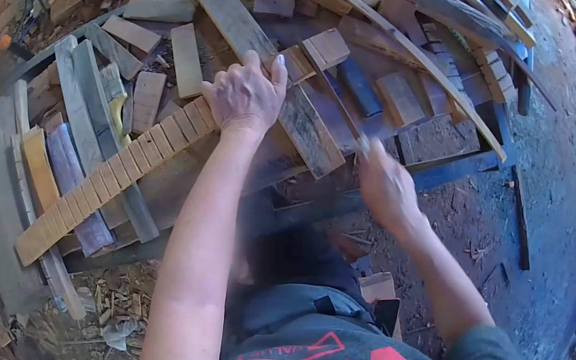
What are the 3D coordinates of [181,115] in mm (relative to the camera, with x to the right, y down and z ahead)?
(-144, -88, 362)

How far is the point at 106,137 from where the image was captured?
375mm

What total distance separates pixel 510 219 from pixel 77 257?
68.20 inches

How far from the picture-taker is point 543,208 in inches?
45.22

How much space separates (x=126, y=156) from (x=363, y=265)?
22.90 inches

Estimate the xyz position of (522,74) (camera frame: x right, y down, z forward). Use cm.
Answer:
(51.7, -23.5, 43.2)

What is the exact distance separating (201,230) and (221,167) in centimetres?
7.4

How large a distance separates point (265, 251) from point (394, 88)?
352mm

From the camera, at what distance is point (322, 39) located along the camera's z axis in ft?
1.25

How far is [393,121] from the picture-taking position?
444mm

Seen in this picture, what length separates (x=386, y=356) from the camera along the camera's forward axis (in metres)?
0.21

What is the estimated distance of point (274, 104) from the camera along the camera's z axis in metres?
0.35

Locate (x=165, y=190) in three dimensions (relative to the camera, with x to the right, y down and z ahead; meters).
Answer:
(-0.190, 0.016, 0.416)

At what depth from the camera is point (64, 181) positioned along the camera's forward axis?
36.2cm

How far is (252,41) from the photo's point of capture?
39.2 centimetres

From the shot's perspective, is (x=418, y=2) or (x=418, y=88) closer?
(x=418, y=2)

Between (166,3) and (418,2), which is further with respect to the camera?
(166,3)

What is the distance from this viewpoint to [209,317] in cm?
23.7

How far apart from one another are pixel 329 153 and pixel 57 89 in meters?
0.54

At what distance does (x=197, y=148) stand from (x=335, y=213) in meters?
0.24
